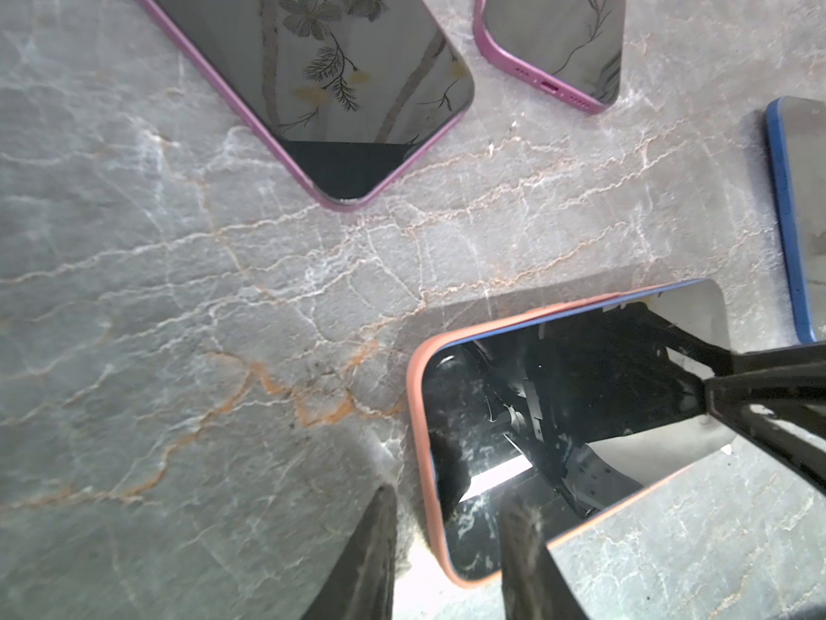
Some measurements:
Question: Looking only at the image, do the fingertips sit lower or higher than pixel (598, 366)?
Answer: The fingertips are lower in the image.

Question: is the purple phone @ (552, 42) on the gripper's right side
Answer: Yes.

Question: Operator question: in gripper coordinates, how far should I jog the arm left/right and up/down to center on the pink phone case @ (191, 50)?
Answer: To line the gripper up with the pink phone case @ (191, 50) in its own frame, it should move 6.5 cm left and 10.3 cm up.

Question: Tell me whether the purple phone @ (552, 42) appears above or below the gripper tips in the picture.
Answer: The purple phone @ (552, 42) appears above the gripper tips in the picture.

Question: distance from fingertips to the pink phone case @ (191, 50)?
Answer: I'd put it at 13.1 cm.

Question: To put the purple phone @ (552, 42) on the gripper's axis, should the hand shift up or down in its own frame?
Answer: For pointing at the purple phone @ (552, 42), the required vertical shift in the gripper's frame is up.

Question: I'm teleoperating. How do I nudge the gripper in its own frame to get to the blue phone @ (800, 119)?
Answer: 22.4 cm right, 8.9 cm up and 18.0 cm forward in the hand's frame.

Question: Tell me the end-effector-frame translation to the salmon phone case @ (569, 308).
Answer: The fingertips will meet the salmon phone case @ (569, 308) after a gripper-frame move of 4.6 cm right, 2.9 cm up and 5.3 cm forward.

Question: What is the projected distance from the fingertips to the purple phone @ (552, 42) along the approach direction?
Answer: That'd be 11.0 cm.

